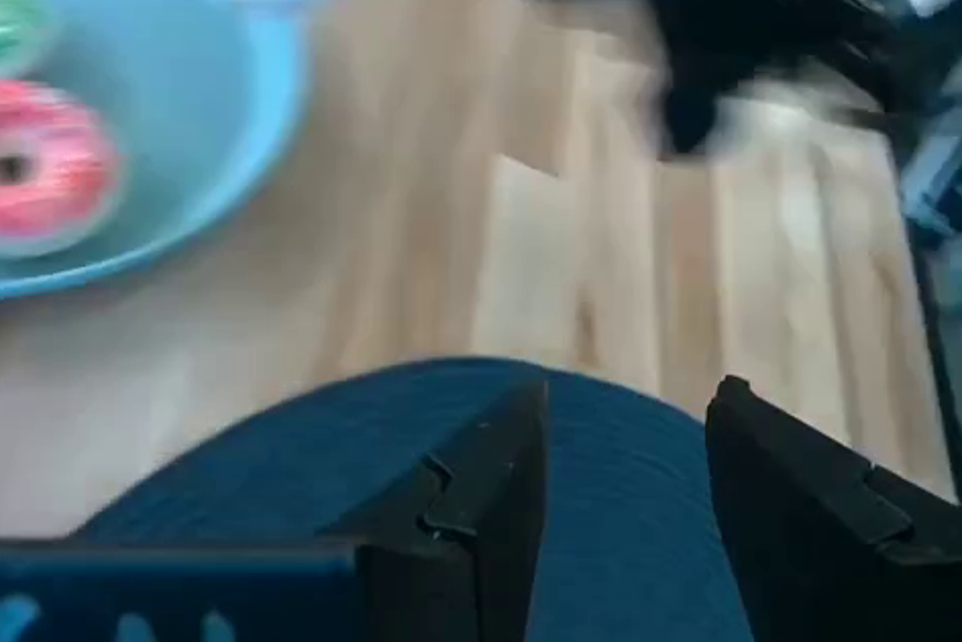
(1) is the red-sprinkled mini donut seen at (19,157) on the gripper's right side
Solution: No
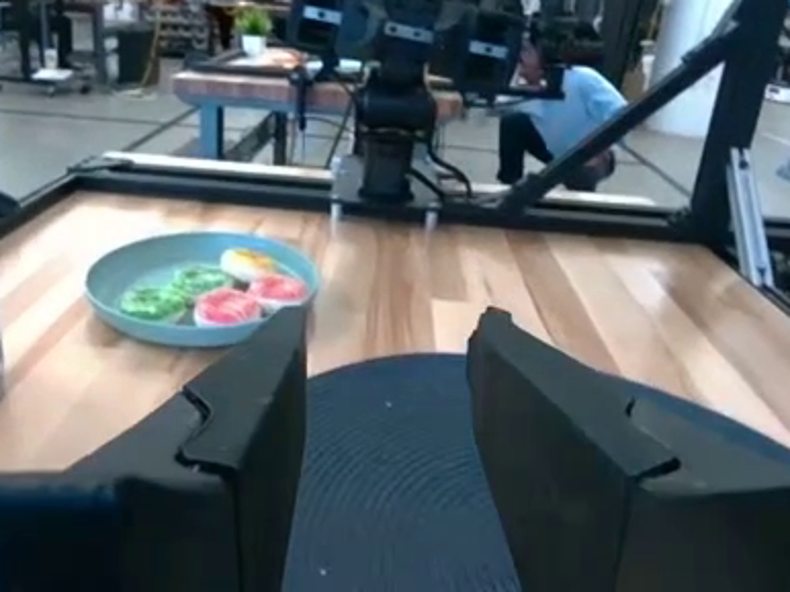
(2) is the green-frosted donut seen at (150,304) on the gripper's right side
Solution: No
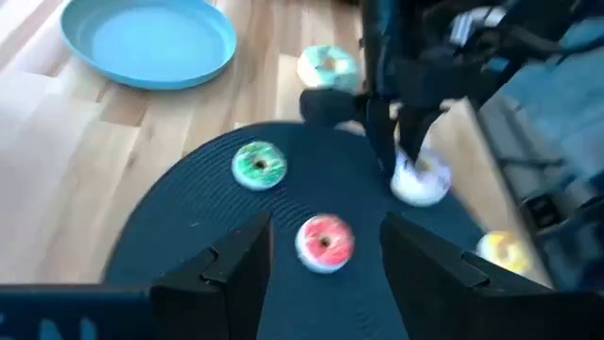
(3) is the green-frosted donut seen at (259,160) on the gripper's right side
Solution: No
